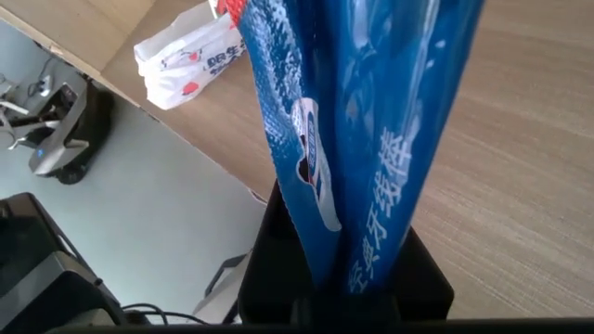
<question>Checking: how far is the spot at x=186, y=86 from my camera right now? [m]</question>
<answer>0.509</answer>
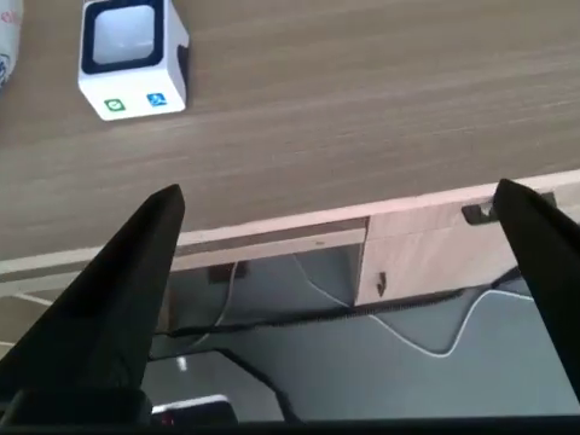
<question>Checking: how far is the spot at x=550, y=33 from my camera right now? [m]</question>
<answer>0.422</answer>
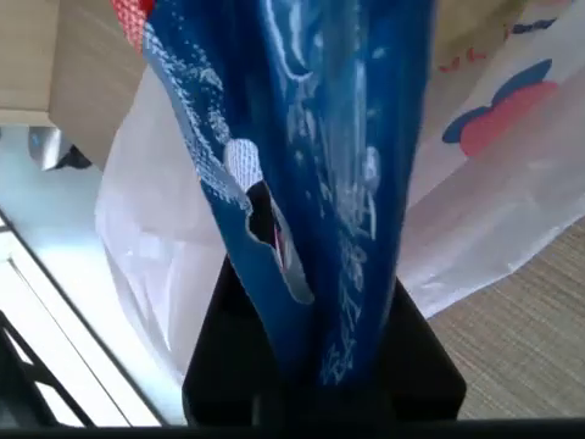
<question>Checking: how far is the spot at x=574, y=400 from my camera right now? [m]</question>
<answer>0.173</answer>
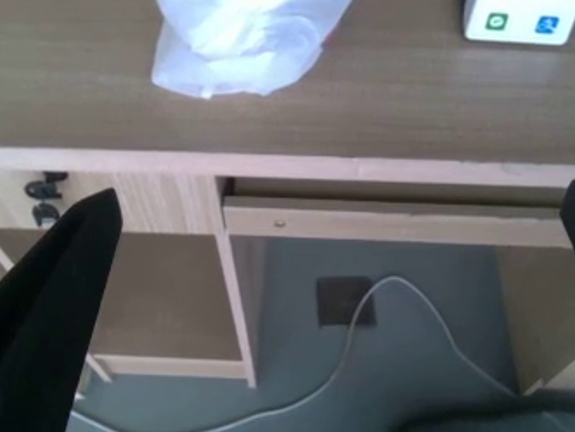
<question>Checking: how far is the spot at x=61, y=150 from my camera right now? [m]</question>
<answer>0.455</answer>
